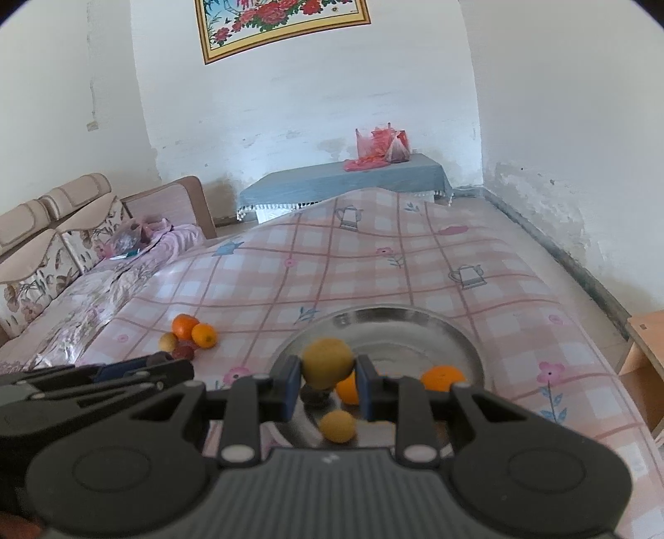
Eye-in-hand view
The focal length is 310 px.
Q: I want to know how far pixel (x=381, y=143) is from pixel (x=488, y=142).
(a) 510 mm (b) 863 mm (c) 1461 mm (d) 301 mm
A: (b)
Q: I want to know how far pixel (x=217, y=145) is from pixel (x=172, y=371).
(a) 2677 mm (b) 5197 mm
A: (a)
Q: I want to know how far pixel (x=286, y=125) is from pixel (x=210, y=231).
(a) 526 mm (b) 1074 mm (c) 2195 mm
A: (b)
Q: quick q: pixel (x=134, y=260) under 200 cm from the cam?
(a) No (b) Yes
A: (b)
